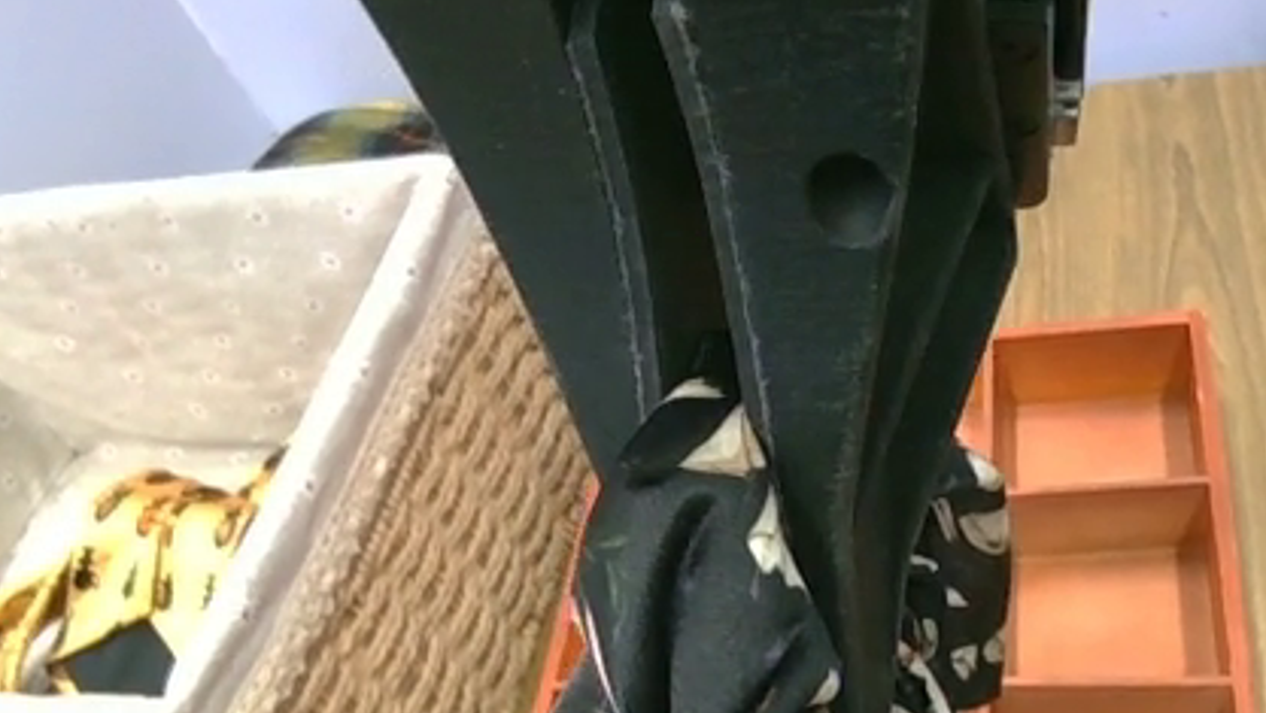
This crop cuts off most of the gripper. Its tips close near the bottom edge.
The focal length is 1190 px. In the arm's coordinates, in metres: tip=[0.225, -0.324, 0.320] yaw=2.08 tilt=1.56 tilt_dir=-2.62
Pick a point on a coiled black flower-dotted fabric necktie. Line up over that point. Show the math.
Coiled black flower-dotted fabric necktie: at (684, 538)
Going straight down, the gripper lands at: (713, 686)
Gap right in the picture ≈ 0.008 m (as if seen from straight overhead; perspective puts the point's pixel left of the landing spot)
Gap up in the picture ≈ -0.006 m (as if seen from straight overhead; perspective puts the point's pixel above the landing spot)
Picture right, in the arm's axes = (cos(yaw), sin(yaw)) = (cos(2.08), sin(2.08)) = (-0.487, 0.873)
Picture up, in the arm's axes = (-sin(yaw), cos(yaw)) = (-0.873, -0.487)
Move = gap right × picture right + gap up × picture up = 0.008 × (-0.487, 0.873) + (-0.006) × (-0.873, -0.487) = (0.001, 0.010) m
Goal = tip + move = (0.225, -0.324) + (0.001, 0.010) = (0.226, -0.314) m
Length of the move = √(0.001² + 0.010²) = 0.010 m
Lined up to begin with (within 0.02 m)? 0.010 < 0.02, so yes
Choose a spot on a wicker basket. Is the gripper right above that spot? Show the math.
Wicker basket: at (353, 681)
Going straight down, the gripper lands at: (713, 686)
Gap right in the picture ≈ -0.192 m
Gap up in the picture ≈ 0.139 m
Picture right, in the arm's axes = (cos(yaw), sin(yaw)) = (cos(2.08), sin(2.08)) = (-0.487, 0.873)
Picture up, in the arm's axes = (-sin(yaw), cos(yaw)) = (-0.873, -0.487)
Move = gap right × picture right + gap up × picture up = -0.192 × (-0.487, 0.873) + 0.139 × (-0.873, -0.487) = (-0.028, -0.235) m
Goal = tip + move = (0.225, -0.324) + (-0.028, -0.235) = (0.197, -0.559) m
Length of the move = √((-0.028)² + (-0.235)²) = 0.237 m
Lined up (within 0.02 m)? 0.237 ≥ 0.02, so no
